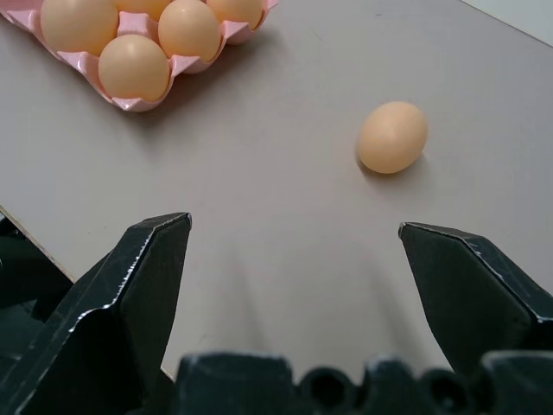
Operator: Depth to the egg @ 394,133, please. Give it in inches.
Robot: 7.4
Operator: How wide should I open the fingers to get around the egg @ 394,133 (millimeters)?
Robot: 36
